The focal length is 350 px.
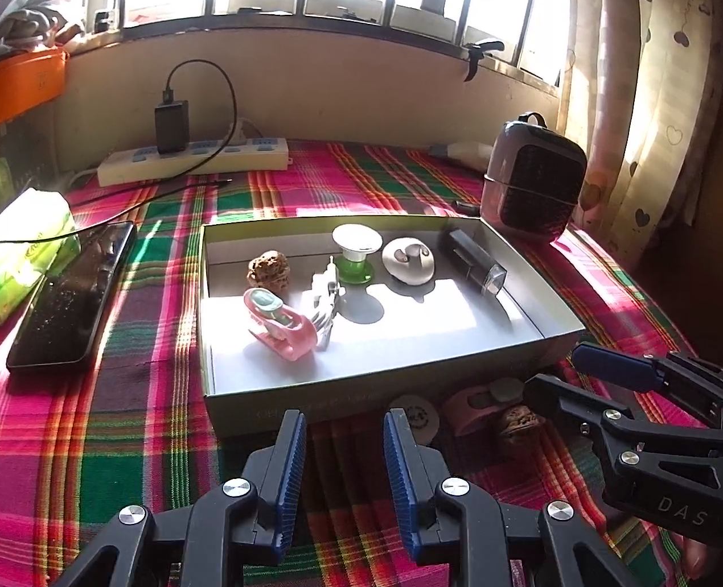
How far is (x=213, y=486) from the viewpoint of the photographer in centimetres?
13.0

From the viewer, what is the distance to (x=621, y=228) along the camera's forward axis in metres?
0.770

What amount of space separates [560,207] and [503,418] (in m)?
0.288

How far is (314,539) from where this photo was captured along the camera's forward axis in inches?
4.77

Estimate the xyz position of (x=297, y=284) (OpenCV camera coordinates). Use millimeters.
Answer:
(-45, -6, 244)

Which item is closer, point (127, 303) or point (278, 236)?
point (127, 303)

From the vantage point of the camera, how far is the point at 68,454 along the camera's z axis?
0.118 metres

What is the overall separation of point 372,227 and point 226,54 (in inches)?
15.51

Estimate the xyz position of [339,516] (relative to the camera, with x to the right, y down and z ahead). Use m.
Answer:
(-0.009, 0.097, 0.132)

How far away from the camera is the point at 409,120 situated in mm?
565

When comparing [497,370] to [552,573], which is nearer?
[552,573]

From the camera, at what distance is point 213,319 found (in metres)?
0.204

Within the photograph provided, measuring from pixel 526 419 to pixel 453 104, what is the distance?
0.580 meters

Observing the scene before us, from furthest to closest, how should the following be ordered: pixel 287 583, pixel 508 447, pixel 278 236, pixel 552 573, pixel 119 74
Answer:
pixel 119 74 → pixel 278 236 → pixel 508 447 → pixel 287 583 → pixel 552 573

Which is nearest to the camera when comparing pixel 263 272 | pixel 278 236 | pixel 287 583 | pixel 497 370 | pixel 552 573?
pixel 552 573

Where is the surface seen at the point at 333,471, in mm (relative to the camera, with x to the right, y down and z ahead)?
(-13, 83, 148)

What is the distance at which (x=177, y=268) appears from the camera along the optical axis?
0.240m

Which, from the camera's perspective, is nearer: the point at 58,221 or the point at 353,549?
the point at 353,549

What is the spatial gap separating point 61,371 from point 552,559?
0.792 feet

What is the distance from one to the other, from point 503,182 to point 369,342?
244mm

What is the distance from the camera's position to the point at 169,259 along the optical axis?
248 millimetres

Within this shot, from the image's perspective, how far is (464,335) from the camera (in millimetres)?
234

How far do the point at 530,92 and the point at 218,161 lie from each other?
60.9 centimetres
